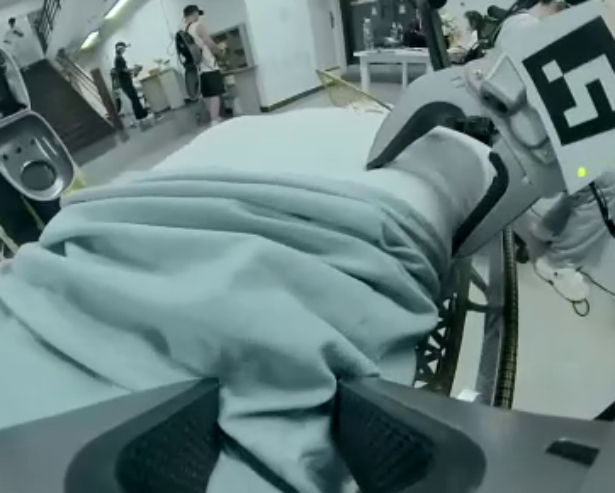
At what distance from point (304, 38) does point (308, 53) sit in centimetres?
26.2

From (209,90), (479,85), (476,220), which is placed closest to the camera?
(479,85)

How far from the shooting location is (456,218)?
190mm

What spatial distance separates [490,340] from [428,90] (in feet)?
0.758

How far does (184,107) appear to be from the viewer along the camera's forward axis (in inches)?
157.11

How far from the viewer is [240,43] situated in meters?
2.920

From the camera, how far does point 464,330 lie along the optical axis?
24.0 centimetres

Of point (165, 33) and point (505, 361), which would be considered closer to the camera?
point (505, 361)

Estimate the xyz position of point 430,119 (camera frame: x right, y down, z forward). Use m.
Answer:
(0.102, -0.103, 0.189)

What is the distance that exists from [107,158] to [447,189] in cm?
420.5

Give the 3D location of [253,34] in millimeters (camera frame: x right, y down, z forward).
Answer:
(-660, -2865, 2835)

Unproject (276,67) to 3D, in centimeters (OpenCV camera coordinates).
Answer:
(-42.0, -266.9, 334.0)

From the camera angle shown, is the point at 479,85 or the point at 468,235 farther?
the point at 468,235

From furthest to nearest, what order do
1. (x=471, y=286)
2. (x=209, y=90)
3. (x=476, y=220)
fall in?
(x=209, y=90), (x=471, y=286), (x=476, y=220)

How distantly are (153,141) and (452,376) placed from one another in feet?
13.714

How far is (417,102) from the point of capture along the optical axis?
0.176m

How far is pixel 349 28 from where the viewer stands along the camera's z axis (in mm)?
4219

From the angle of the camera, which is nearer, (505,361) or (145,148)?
(505,361)

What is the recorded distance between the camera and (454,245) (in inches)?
7.87

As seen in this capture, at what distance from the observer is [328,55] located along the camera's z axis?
4.175m

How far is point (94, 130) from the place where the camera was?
3.805 meters

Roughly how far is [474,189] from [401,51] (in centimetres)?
191.2

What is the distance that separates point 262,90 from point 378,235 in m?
3.974
